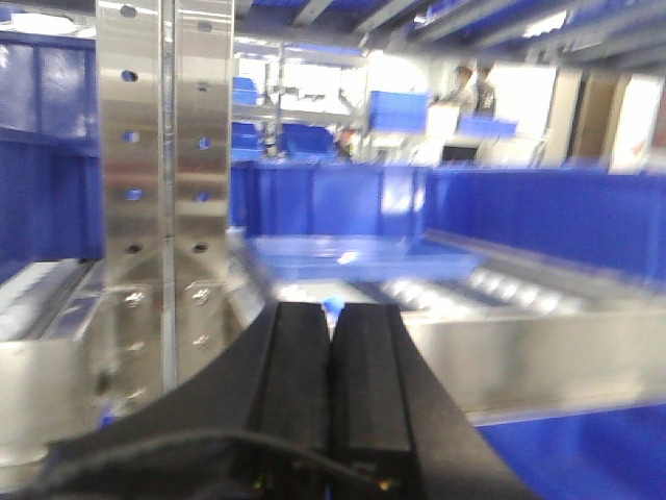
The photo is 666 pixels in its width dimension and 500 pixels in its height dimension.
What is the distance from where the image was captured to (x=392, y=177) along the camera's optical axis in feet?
3.102

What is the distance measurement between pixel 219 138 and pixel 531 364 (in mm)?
349

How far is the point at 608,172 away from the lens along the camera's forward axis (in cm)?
74.1

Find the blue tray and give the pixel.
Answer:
[349,255]

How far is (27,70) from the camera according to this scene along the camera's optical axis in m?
0.719

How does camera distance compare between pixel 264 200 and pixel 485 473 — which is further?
pixel 264 200

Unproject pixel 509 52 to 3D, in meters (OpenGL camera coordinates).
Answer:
(0.472, 0.435, -1.288)

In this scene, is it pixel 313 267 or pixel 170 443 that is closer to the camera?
pixel 170 443

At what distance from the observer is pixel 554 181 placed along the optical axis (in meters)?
0.842

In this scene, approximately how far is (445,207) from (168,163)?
28.82 inches

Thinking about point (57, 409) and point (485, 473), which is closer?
point (485, 473)

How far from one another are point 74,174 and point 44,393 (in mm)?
463

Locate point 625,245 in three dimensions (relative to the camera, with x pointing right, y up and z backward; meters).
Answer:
(0.429, -0.025, -0.725)

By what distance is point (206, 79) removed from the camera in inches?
17.31

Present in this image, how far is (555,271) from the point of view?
2.531ft

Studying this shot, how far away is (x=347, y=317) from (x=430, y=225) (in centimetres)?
97.8

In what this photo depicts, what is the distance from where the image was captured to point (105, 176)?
426 millimetres

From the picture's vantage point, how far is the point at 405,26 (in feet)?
4.108
